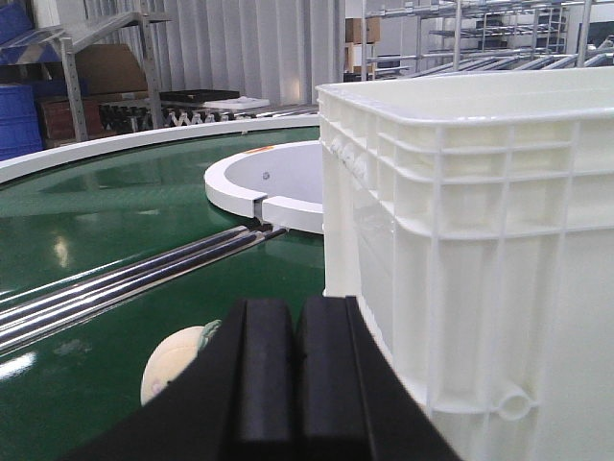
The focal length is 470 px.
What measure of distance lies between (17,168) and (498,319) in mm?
1230

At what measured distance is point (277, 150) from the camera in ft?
3.809

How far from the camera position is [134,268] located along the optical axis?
2.021 ft

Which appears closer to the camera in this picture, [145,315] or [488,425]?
[488,425]

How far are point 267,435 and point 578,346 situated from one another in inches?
7.07

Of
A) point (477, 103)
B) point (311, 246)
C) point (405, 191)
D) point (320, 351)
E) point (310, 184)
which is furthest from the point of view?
point (310, 184)

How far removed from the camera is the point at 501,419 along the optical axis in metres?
0.216

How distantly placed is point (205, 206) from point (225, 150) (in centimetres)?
56.5

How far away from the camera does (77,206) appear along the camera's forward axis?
0.902 meters

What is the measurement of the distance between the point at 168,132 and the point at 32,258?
3.217ft

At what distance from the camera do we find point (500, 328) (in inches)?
8.35

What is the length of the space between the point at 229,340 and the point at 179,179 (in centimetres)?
100.7

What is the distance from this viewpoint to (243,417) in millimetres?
80

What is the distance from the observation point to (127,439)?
67mm

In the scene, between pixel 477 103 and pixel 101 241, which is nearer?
pixel 477 103

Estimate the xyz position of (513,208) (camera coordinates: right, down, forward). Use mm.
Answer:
(90, -2, 193)

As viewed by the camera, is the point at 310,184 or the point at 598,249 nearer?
the point at 598,249

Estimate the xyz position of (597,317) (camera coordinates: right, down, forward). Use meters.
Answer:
(0.130, 0.043, 0.203)

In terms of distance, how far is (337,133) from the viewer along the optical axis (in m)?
0.369

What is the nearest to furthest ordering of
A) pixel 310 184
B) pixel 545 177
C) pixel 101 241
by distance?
pixel 545 177
pixel 101 241
pixel 310 184

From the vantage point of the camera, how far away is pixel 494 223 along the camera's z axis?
0.652ft

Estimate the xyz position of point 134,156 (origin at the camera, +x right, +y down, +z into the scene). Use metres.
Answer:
(-0.448, -0.168, 1.360)

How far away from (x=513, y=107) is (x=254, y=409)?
46.4cm
